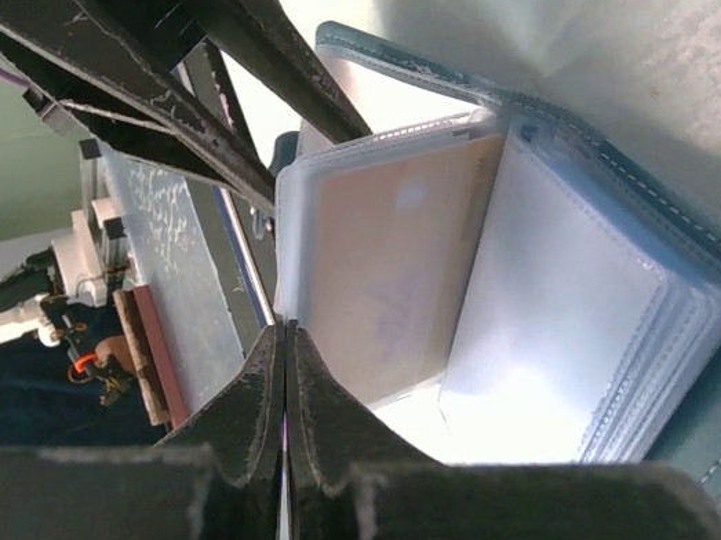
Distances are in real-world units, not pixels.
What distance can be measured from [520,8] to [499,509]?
0.138 m

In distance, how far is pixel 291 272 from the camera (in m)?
0.142

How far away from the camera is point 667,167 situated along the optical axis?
0.126 m

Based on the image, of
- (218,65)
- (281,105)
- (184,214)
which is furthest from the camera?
(184,214)

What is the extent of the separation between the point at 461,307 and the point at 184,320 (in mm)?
446

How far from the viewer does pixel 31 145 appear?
5.075 feet

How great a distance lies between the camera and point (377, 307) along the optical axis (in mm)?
161

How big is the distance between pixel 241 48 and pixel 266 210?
0.140ft

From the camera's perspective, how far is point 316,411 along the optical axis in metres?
0.091

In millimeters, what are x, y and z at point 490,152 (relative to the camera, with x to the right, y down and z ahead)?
(31, -29, 148)

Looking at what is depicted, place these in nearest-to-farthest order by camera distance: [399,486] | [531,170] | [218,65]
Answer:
[399,486] → [531,170] → [218,65]

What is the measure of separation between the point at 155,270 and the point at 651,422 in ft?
1.968

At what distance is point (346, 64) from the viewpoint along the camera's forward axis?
0.195 meters

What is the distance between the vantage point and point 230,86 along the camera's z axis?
0.319 m

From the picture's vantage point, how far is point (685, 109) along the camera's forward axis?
0.120 meters

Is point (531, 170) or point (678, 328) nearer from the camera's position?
point (678, 328)

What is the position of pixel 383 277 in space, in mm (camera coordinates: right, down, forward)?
(5, 2, 155)

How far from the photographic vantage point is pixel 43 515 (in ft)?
0.096

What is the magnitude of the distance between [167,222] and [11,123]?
1214 mm

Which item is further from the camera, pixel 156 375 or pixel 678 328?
pixel 156 375

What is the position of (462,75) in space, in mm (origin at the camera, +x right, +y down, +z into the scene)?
(27, -53, 166)

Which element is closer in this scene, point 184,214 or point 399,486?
point 399,486

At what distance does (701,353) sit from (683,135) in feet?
0.138
